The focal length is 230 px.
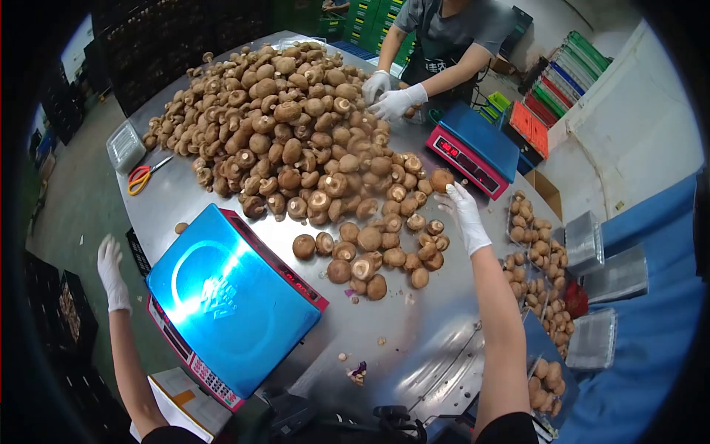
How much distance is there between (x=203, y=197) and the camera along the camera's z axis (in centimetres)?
45.8

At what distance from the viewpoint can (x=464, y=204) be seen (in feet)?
1.35

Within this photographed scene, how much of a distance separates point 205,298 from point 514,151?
929 millimetres

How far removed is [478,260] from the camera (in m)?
0.38

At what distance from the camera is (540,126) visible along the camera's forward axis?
1.30 meters

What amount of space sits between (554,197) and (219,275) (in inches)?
75.19

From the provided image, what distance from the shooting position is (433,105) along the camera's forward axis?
2.510 ft

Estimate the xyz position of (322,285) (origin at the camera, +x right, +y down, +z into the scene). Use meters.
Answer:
(-0.093, 0.131, 0.465)

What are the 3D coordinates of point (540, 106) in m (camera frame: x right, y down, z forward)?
(1.821, -1.225, 1.598)

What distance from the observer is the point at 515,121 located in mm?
1185

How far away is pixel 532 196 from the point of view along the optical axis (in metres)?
0.72

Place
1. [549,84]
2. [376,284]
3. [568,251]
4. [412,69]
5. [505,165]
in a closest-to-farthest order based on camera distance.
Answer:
[376,284]
[505,165]
[568,251]
[412,69]
[549,84]

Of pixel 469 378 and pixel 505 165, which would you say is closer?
pixel 469 378

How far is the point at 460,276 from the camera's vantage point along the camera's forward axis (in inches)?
23.17

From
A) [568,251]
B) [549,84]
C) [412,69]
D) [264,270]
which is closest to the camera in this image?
[264,270]

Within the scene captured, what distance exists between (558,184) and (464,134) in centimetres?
114.8

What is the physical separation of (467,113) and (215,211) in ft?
2.57

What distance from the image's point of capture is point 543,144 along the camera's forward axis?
47.75 inches

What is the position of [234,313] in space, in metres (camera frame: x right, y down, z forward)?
(-0.213, 0.146, 0.301)

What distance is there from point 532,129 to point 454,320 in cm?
157.1

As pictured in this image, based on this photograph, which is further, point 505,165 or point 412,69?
point 412,69

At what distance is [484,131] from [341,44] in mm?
2322

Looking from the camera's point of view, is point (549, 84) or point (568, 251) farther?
point (549, 84)
